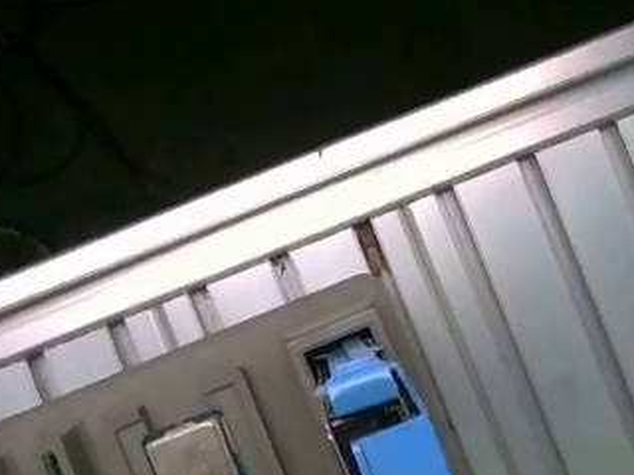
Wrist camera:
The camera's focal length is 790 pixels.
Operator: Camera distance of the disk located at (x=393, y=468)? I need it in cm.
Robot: 19.2 cm
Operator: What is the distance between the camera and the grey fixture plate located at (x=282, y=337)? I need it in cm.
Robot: 34.5 cm
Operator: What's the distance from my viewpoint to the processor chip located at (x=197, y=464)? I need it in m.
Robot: 0.330 m
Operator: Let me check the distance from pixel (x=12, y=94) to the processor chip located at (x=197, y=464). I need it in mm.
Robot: 1014 mm
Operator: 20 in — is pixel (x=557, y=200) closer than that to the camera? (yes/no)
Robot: Yes
